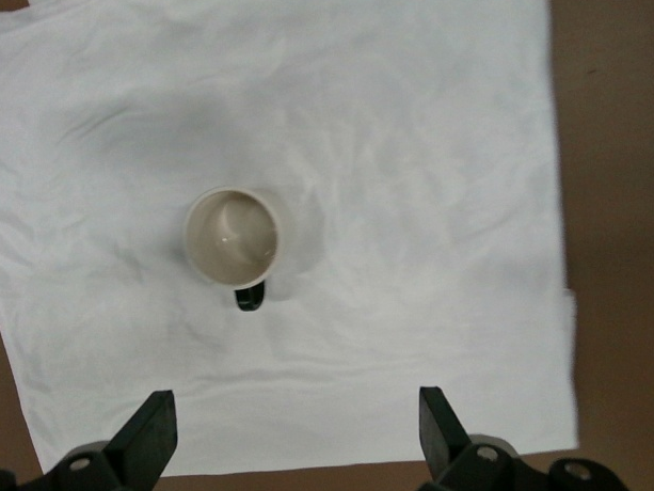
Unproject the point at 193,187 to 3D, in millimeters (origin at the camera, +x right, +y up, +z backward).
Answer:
(-145, 63, -448)

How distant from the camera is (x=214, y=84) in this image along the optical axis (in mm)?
424

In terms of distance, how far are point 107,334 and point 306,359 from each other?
0.243m

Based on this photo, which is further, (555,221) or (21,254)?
(21,254)

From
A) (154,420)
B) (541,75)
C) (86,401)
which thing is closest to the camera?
(154,420)

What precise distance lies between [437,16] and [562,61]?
0.438 feet

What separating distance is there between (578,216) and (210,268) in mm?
392

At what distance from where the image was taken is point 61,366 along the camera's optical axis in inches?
19.89

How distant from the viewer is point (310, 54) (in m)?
0.412

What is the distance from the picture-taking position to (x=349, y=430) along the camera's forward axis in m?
0.480

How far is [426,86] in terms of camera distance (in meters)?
0.412

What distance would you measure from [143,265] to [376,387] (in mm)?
300

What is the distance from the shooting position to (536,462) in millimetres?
477

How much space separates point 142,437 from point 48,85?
0.461 meters

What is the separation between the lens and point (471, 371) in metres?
0.457

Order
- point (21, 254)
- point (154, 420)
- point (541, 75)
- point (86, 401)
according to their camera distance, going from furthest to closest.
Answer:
point (86, 401) > point (21, 254) > point (541, 75) > point (154, 420)

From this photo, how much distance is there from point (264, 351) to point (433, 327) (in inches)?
7.54

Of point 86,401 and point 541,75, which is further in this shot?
point 86,401

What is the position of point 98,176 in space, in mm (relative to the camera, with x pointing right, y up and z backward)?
(-253, 76, -454)

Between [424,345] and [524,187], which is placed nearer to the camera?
[524,187]

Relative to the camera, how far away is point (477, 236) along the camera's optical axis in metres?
0.434

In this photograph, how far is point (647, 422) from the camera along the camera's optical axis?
1.571ft

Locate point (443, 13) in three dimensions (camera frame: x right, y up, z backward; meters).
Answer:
(0.112, 0.224, -0.396)
